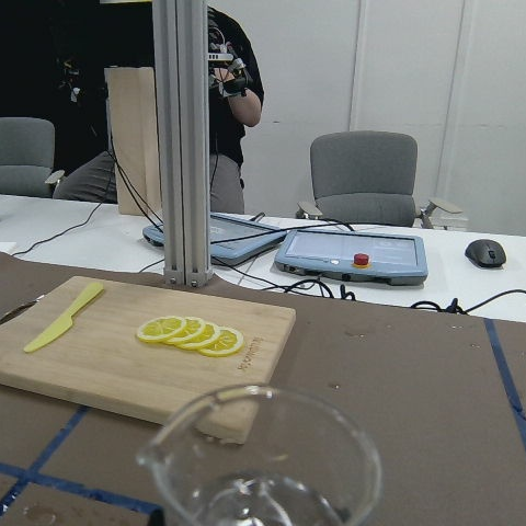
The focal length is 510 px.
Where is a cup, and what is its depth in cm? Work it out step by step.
Pixel: (251, 455)
Opposite edges: (137, 455), (377, 455)
Size in the image = 377 − 137 = 240 px
Physical size ≈ 20.1 cm
Distance from the camera = focal length × physical size ÷ size in the image = 510 × 20.1 ÷ 240 = 42.7 cm
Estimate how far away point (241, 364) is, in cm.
52.9
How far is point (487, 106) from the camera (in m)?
2.243
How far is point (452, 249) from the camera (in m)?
1.160
